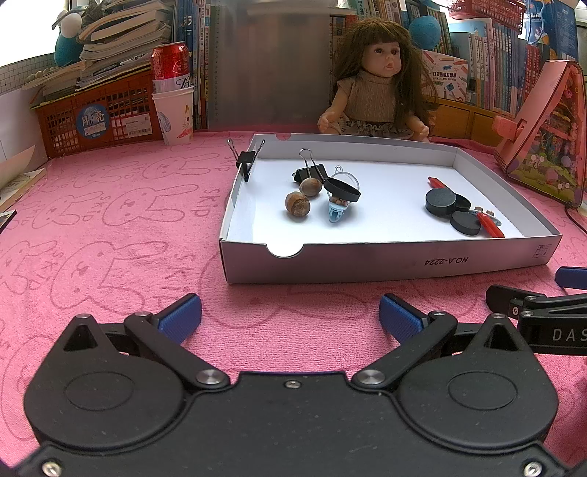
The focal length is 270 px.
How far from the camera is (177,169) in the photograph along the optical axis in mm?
332

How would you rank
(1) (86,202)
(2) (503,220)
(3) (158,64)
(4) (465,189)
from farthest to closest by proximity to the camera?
(3) (158,64), (4) (465,189), (1) (86,202), (2) (503,220)

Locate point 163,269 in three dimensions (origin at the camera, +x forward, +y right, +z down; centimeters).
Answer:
(18.0, -9.3, 2.7)

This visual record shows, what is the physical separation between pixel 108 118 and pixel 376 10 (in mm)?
594

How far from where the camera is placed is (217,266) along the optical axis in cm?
18.5

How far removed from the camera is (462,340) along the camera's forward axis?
0.078 metres

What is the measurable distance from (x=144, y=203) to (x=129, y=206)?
0.69 inches

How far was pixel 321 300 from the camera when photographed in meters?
0.162

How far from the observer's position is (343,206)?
22.5 centimetres

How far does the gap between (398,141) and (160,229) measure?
0.309 m

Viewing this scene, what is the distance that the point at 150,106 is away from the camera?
0.433m

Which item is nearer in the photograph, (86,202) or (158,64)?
(86,202)

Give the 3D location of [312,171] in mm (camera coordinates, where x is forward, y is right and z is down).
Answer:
(276, 20, -63)

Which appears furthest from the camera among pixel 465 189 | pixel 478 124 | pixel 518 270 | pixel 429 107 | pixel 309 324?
pixel 478 124

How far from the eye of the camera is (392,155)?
13.64 inches

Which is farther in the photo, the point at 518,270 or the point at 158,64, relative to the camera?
the point at 158,64

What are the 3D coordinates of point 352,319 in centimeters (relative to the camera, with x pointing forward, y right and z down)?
(15.1, 3.4, 5.0)

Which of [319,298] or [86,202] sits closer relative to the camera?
[319,298]

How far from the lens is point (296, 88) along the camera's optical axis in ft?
1.470

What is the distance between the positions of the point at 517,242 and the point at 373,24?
360 mm

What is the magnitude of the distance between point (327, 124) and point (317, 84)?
0.461 feet

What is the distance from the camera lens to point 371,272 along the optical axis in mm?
167

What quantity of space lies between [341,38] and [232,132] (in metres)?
0.250
